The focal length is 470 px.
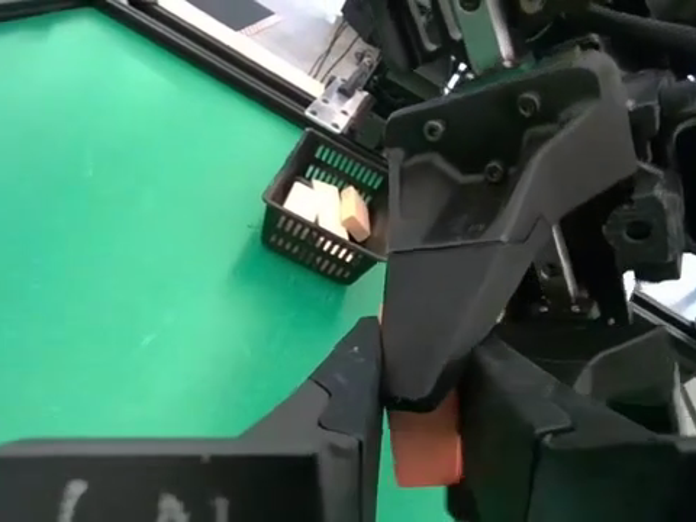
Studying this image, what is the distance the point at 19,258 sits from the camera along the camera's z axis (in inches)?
11.78

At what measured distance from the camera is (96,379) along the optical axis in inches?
10.56

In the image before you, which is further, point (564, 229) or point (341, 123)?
point (341, 123)

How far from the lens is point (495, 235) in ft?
0.30

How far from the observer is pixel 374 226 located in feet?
1.50

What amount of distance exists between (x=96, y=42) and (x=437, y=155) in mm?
527

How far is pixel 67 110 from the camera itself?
415 mm

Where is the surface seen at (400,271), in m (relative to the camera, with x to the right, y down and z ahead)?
(0.011, 0.002, 0.099)

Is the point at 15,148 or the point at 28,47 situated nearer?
the point at 15,148

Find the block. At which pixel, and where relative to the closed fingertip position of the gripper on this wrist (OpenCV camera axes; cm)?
[428, 453], offset (0.0, 1.8, -1.7)

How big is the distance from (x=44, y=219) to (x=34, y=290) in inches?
2.47

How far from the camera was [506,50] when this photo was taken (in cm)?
12.0

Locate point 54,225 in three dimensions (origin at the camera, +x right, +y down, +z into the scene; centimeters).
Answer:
(-19.9, -2.4, 32.8)

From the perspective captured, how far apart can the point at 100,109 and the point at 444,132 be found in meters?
0.42

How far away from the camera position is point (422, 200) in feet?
0.37

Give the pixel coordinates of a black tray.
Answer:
(324, 216)

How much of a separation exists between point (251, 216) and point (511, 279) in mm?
356

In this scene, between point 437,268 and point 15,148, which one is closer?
point 437,268

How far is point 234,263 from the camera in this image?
377mm
